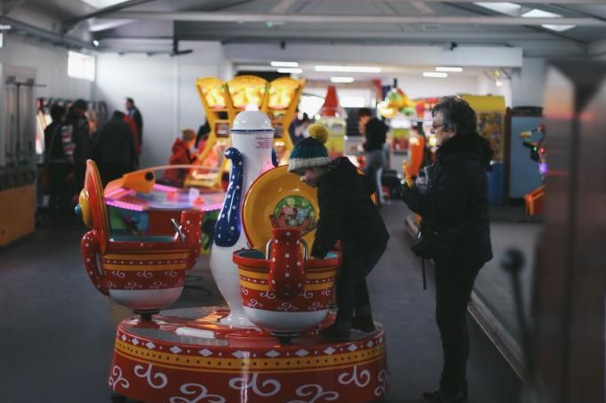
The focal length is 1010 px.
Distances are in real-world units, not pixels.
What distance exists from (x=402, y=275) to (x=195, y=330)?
4.80m

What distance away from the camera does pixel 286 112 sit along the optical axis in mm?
12143

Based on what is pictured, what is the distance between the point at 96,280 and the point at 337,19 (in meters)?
12.8

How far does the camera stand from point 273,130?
6014 mm

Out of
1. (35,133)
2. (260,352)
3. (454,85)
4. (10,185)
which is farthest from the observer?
(454,85)

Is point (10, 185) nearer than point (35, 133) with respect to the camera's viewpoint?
Yes

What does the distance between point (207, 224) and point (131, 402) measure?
14.4ft

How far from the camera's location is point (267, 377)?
478 centimetres

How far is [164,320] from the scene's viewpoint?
557 centimetres

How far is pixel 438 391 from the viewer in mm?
5158

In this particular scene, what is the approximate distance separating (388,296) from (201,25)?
15018 mm

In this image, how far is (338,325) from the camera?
5.03m

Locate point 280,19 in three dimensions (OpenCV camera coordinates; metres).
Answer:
(-0.40, -3.20, 17.65)

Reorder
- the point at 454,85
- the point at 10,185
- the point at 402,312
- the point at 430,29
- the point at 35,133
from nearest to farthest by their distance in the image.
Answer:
the point at 402,312 → the point at 10,185 → the point at 35,133 → the point at 430,29 → the point at 454,85

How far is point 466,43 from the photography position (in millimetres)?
22559

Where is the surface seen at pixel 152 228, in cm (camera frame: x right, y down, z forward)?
(-133, 24, 890)

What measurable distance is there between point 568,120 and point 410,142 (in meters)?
19.5

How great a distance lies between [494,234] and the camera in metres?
12.3

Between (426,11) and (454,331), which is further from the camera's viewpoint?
(426,11)

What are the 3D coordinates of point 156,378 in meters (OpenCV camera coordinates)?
(-0.71, 0.86, 4.89)

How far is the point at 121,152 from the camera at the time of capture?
12.7 metres

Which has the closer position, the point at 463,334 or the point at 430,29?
the point at 463,334

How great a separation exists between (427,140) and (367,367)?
555 inches
